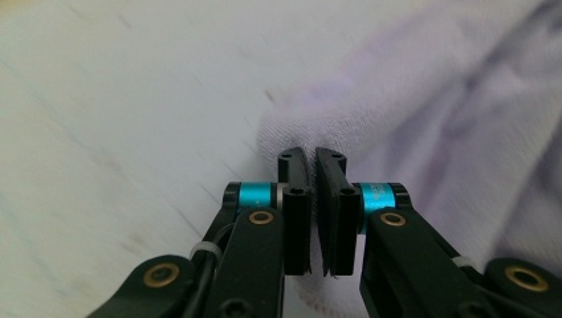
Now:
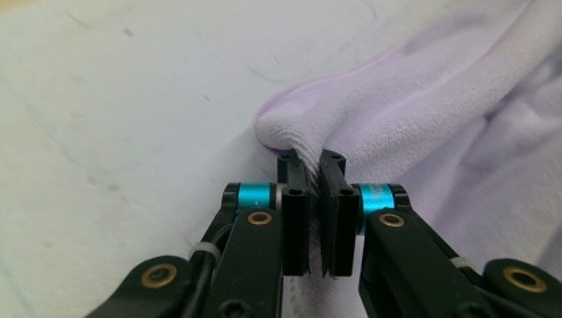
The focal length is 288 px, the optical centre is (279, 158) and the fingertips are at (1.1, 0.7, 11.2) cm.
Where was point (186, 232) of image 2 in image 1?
[186, 210]
